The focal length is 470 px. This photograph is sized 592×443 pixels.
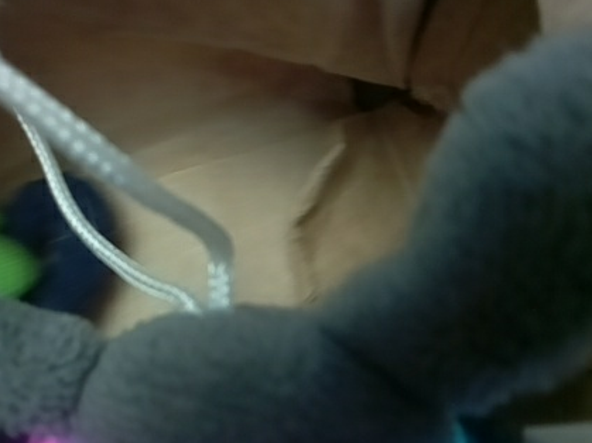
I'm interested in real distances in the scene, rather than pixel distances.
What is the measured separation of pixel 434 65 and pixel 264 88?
0.071 meters

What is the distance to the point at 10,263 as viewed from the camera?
0.112 metres

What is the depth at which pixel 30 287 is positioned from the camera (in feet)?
0.382

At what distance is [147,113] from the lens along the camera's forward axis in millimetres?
152

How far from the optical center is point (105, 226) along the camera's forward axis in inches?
5.60

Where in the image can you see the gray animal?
(260, 425)

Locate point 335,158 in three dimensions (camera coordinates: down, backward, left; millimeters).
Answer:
(-22, -166, -14)

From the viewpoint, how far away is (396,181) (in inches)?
6.67

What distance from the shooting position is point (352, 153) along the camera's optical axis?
0.549ft

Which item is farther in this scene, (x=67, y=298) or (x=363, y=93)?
(x=363, y=93)

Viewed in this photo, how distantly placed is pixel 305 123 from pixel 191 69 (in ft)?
0.144

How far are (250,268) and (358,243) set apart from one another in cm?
3.8

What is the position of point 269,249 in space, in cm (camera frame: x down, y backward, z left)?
(0.9, -15.7, 0.9)

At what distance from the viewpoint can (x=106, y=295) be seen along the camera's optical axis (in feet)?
0.436

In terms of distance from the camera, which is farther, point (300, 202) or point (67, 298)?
point (300, 202)

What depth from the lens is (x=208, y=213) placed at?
0.512ft

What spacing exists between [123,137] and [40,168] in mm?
29
